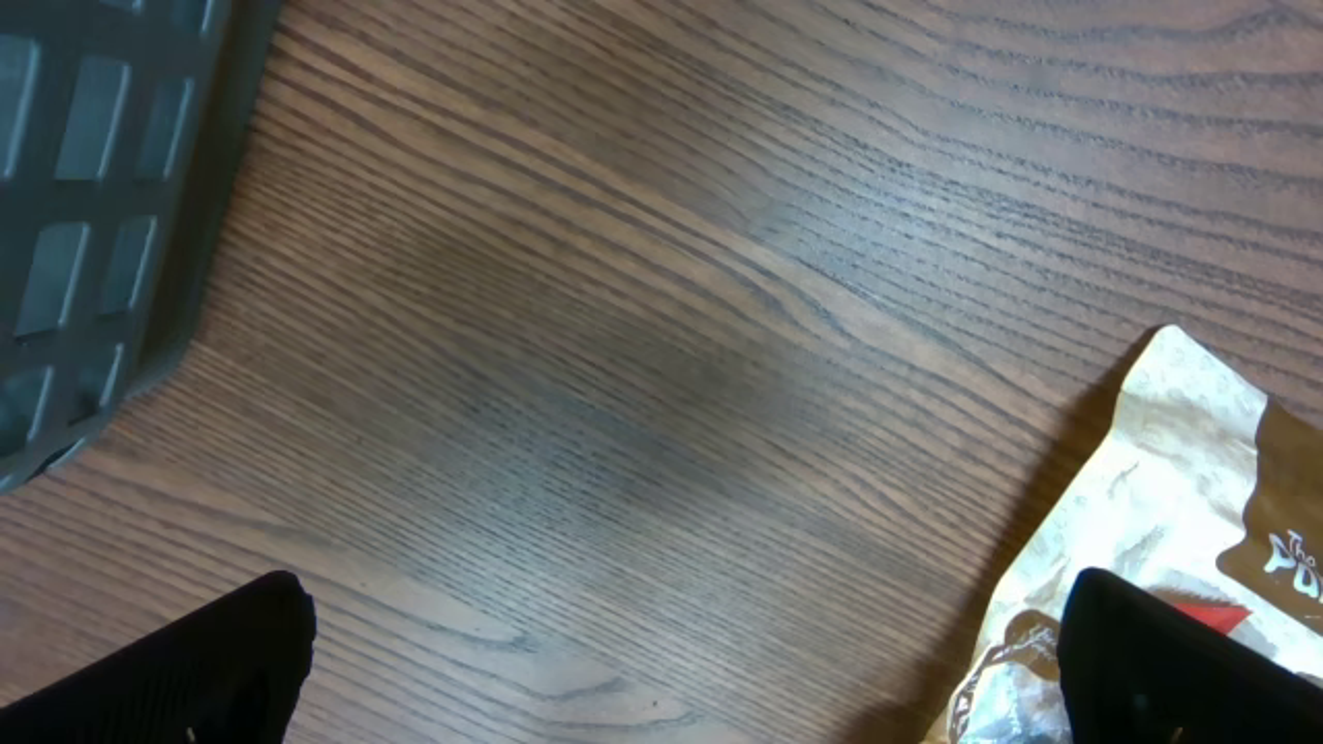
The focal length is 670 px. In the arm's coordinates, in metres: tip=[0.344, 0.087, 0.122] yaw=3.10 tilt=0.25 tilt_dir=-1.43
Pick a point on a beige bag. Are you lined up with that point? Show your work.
Beige bag: at (1187, 513)
Spot straight below the gripper: (680, 397)
Offset right in the picture ≈ 0.145 m
Offset up in the picture ≈ -0.025 m
Picture right, in the arm's axes = (cos(yaw), sin(yaw)) = (cos(3.10), sin(3.10)) = (-0.999, 0.042)
Picture up, in the arm's axes = (-sin(yaw), cos(yaw)) = (-0.042, -0.999)
Move = offset right × picture right + offset up × picture up = 0.145 × (-0.999, 0.042) + (-0.025) × (-0.042, -0.999) = (-0.144, 0.031) m
Goal = tip + move = (0.344, 0.087) + (-0.144, 0.031) = (0.200, 0.118) m
Distance to move = √((-0.144)² + 0.031²) = 0.147 m
Lined up (within 0.02 m)? 0.147 ≥ 0.02, so no
